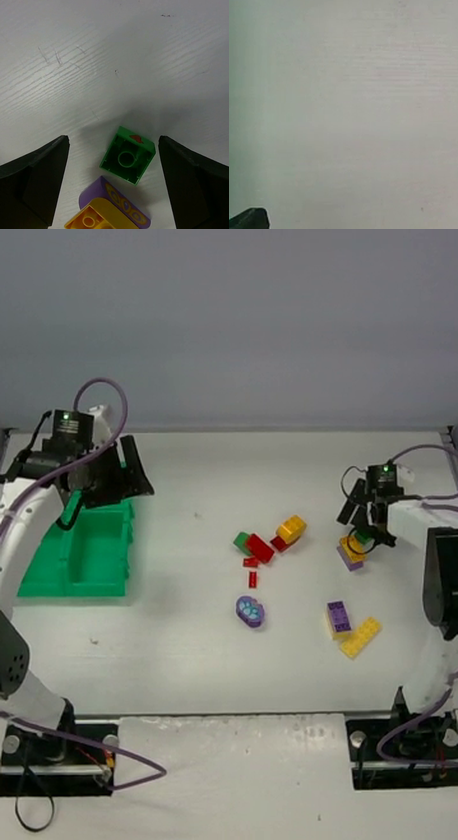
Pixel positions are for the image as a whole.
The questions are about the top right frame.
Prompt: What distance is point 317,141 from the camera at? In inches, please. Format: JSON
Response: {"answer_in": 13.8}

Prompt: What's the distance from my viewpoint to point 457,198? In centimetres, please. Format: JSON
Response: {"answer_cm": 39.2}

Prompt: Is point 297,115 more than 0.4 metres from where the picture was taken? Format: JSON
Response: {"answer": false}

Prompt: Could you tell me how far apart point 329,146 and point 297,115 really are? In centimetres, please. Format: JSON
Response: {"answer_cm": 3.4}

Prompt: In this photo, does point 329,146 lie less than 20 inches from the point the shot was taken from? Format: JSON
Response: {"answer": true}

